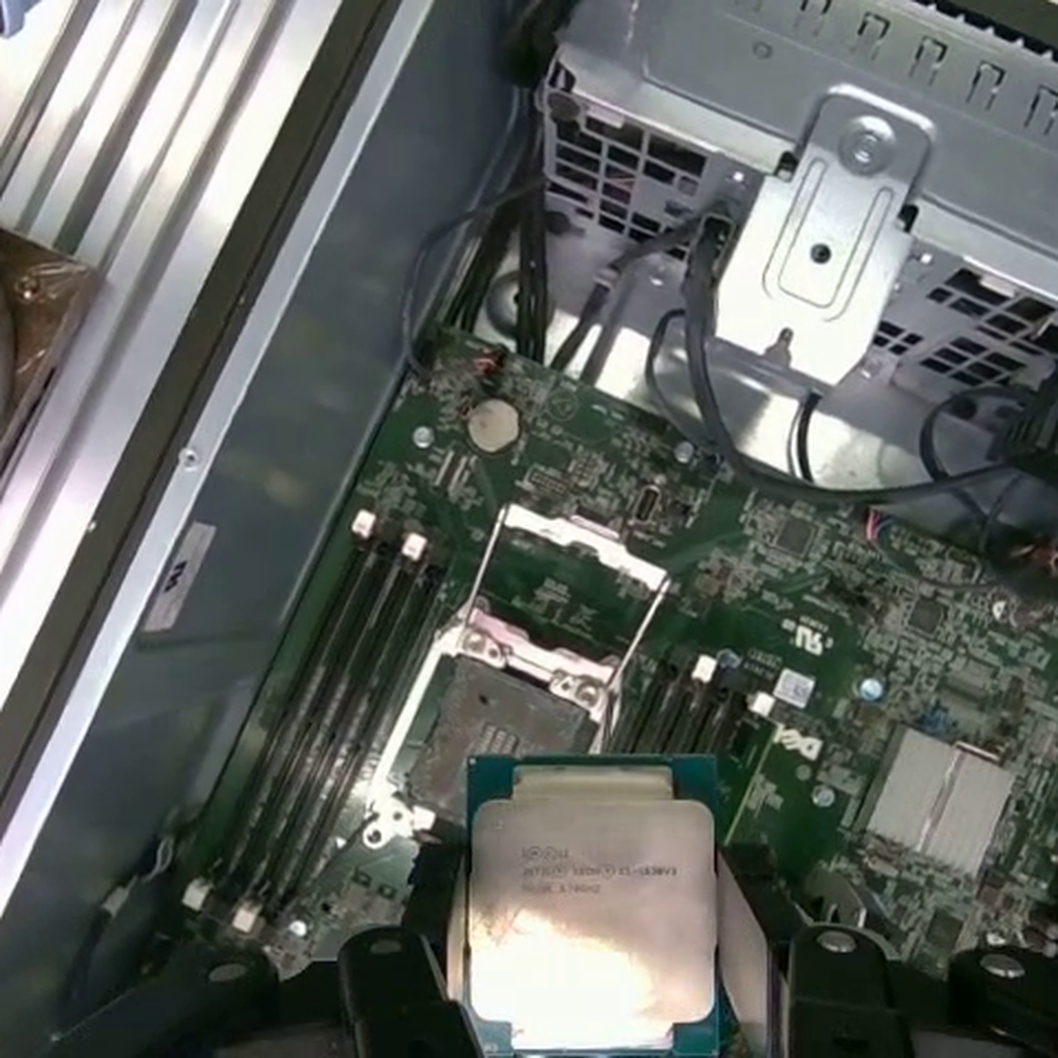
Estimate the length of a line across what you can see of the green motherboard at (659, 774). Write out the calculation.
Real size ≈ 30.4 cm
Edge pixels: (297, 614), (1043, 945)
Apparent size = √((1043 − 297)² + (945 − 614)²) = 816 px
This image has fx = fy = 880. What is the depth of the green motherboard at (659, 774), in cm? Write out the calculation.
Depth = focal length × real size / apparent size = 880 × 30.4 / 816 = 32.8 cm
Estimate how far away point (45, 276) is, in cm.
35.6
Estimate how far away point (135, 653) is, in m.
0.219
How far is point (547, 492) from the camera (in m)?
0.337
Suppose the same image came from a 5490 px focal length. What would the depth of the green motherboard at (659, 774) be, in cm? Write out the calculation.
Depth = focal length × real size / apparent size = 5490 × 30.4 / 816 = 204.5 cm
